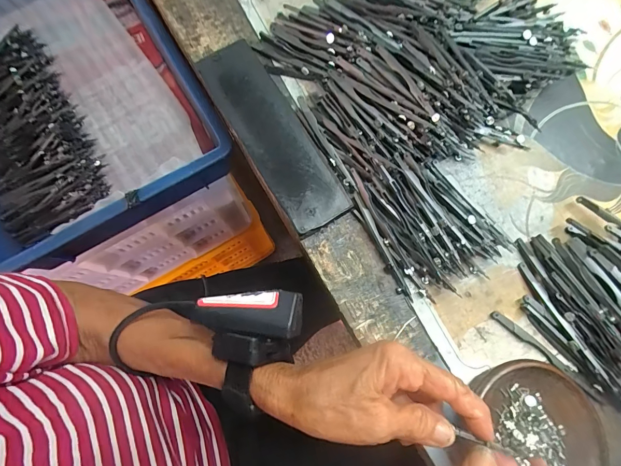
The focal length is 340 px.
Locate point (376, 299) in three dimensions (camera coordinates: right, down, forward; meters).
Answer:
(0.058, 0.059, 0.302)

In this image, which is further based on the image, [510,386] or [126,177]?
[126,177]

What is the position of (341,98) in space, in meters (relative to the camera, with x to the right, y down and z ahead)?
(0.029, -0.128, 0.324)

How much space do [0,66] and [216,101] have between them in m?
0.34

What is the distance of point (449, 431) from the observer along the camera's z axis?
0.21 metres

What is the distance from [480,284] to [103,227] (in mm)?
387

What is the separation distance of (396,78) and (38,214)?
1.348 ft

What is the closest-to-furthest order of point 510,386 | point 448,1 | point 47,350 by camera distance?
point 47,350, point 510,386, point 448,1

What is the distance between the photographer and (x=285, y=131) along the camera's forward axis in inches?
13.00

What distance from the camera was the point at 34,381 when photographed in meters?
0.23

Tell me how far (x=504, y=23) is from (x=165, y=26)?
0.37 metres

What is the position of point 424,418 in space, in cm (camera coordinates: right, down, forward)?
(6.9, 11.1, 20.5)

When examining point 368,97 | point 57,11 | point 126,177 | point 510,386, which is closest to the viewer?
point 510,386

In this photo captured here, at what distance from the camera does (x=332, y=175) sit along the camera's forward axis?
1.053ft

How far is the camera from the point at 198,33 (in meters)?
0.36

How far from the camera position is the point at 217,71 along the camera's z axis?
34.7cm

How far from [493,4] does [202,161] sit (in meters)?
0.36

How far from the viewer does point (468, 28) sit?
349 millimetres

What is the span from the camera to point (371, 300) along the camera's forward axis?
11.89 inches

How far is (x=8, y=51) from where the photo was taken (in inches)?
18.25

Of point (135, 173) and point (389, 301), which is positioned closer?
point (389, 301)

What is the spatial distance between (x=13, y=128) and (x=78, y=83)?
0.11m

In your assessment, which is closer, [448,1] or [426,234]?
[426,234]
